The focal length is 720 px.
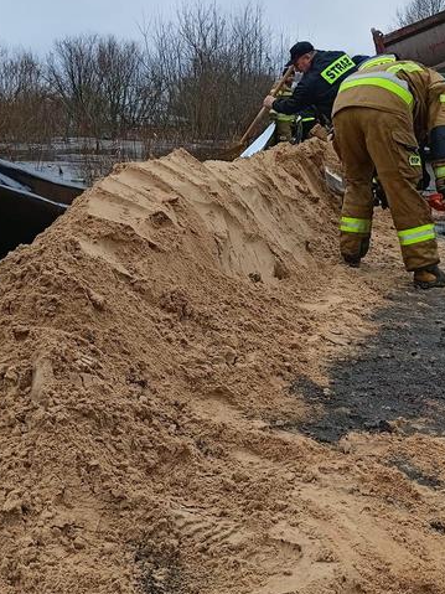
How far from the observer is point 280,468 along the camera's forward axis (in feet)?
8.91

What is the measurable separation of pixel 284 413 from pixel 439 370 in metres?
1.13

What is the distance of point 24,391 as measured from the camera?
269 cm

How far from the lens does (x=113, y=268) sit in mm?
3560

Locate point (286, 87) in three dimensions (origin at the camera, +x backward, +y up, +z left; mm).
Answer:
(-10101, 2985, -918)

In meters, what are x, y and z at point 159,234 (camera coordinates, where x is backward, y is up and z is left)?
(-4.14, 0.36, 0.36)

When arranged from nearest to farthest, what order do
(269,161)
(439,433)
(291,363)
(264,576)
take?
(264,576) < (439,433) < (291,363) < (269,161)

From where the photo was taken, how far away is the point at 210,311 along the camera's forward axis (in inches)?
156

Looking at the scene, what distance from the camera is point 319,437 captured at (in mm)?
3049

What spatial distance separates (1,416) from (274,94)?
7565 mm

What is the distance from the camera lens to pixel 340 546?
221 cm

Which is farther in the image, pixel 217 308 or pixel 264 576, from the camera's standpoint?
pixel 217 308

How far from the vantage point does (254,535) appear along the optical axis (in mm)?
2290

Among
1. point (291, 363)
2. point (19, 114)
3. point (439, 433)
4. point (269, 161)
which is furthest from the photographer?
point (19, 114)

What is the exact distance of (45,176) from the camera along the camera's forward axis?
5.31 metres

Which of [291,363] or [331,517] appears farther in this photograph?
[291,363]

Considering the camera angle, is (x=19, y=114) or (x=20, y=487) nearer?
(x=20, y=487)

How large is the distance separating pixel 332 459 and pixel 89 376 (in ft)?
3.25

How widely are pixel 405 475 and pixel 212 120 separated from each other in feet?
56.0

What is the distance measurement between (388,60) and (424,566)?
453cm

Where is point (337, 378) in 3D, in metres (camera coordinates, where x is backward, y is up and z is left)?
(-3.76, -0.42, -0.60)

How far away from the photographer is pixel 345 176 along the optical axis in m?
6.02

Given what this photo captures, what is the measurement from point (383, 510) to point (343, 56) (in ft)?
17.6
